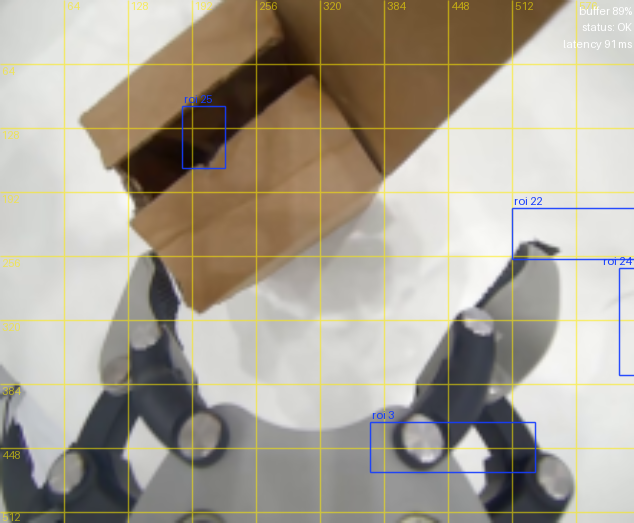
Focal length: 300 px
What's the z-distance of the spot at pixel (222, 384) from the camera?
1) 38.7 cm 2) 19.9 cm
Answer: 2
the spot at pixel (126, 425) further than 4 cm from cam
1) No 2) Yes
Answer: 2
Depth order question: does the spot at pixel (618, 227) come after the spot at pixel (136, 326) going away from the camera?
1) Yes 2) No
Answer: 1
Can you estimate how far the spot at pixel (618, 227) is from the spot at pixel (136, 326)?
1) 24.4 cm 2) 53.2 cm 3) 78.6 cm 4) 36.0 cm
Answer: 1
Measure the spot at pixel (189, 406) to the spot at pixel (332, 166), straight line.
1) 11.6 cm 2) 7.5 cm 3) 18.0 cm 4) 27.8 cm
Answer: 2
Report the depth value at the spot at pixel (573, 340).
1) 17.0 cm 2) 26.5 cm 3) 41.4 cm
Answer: 1
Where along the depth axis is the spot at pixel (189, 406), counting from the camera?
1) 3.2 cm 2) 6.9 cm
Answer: 2
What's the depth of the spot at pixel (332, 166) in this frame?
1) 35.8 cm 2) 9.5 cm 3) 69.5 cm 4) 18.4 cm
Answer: 2
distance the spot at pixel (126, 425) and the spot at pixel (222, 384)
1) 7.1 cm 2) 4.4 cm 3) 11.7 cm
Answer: 3
